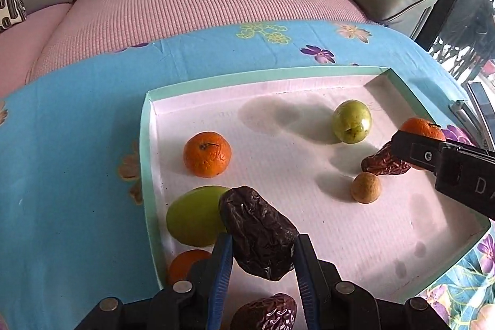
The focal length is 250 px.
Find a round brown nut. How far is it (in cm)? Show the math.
Location: (366, 187)
Endpoints: (357, 202), (374, 174)
Apparent size = sqrt((374 - 357)^2 + (202 - 174)^2) = 33 px
True size ≈ 2.6 cm
Distance from the camera = focal length * true size / apparent size = 250 * 2.6 / 33 = 19.7 cm
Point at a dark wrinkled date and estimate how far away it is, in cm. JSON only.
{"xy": [256, 234], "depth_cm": 11.8}
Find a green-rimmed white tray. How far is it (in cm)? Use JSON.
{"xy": [147, 173], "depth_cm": 16.9}
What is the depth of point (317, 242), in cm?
18.1
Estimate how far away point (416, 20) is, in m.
0.50
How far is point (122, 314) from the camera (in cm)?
6.2
